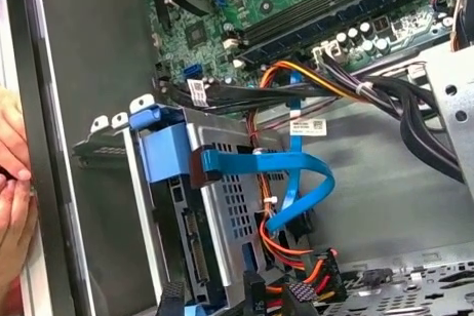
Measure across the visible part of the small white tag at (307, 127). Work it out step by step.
Real size ≈ 2.4 cm
Opposite edges: (290, 127), (325, 127)
Size in pixels = 325 − 290 = 35 px
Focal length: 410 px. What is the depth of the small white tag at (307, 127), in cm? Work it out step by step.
Distance from the camera = focal length × real size / size in pixels = 410 × 2.4 / 35 = 28.1 cm
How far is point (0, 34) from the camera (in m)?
0.605
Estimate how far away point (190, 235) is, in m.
0.220
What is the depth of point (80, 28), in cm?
31.0
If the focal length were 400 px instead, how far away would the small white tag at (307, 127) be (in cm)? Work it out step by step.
Distance from the camera = focal length × real size / size in pixels = 400 × 2.4 / 35 = 27.4 cm
